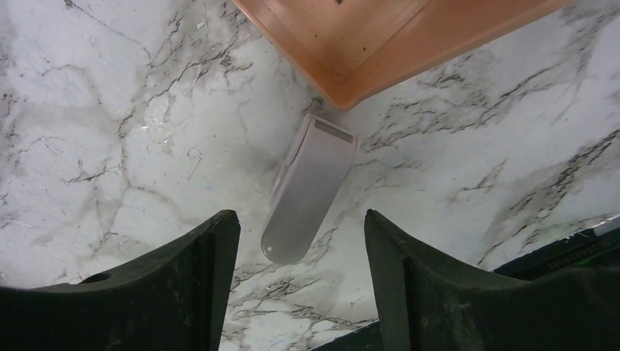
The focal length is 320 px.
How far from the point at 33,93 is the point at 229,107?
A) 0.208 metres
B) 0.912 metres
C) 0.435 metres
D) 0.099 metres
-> D) 0.099 metres
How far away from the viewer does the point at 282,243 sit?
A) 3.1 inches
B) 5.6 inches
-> B) 5.6 inches
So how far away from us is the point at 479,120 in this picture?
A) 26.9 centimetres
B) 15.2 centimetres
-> B) 15.2 centimetres
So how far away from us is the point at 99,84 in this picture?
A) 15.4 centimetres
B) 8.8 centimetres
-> A) 15.4 centimetres
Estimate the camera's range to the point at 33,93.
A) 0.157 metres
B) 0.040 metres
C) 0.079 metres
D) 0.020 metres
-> A) 0.157 metres
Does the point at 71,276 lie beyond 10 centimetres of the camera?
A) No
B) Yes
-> B) Yes
